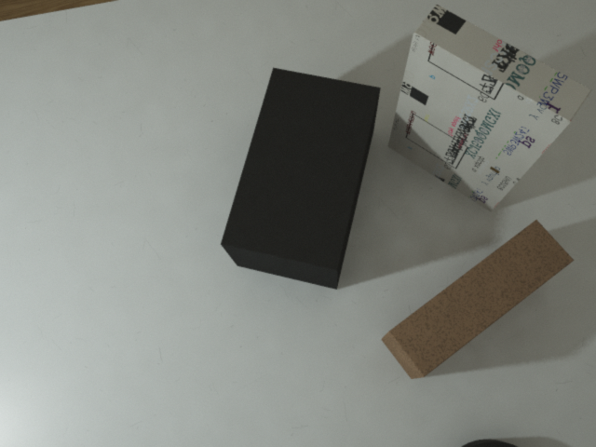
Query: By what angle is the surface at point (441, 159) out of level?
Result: Around 90 deg
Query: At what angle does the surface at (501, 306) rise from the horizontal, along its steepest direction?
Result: Around 0 deg
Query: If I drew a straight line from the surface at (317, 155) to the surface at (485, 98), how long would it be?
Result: Around 150 mm
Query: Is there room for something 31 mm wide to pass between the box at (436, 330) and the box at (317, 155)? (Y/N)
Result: Y
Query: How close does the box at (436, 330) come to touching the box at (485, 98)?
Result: Around 35 mm
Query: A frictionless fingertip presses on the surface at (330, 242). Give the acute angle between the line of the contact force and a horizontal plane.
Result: Around 90 deg
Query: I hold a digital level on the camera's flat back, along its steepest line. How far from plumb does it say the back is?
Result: Around 73 deg
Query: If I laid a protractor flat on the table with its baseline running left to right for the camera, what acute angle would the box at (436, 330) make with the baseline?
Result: Around 36 deg
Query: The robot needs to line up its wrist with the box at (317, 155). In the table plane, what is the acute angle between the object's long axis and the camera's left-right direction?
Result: Around 76 deg
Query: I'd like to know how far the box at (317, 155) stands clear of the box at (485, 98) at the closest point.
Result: Around 18 mm
